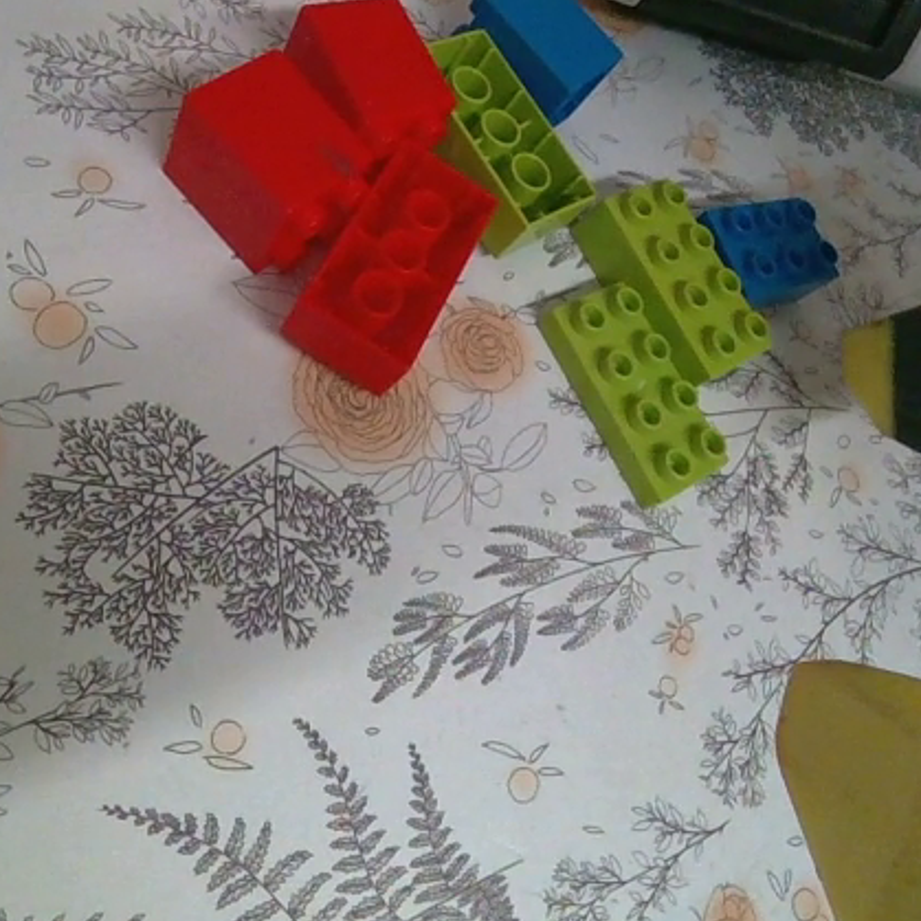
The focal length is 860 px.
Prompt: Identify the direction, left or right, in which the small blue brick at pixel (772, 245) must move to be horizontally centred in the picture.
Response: left

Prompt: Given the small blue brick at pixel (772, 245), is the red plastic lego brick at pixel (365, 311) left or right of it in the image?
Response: left

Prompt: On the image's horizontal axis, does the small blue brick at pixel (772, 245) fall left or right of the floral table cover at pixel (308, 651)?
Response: right

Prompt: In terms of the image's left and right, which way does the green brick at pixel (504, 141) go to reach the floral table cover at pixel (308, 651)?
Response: left

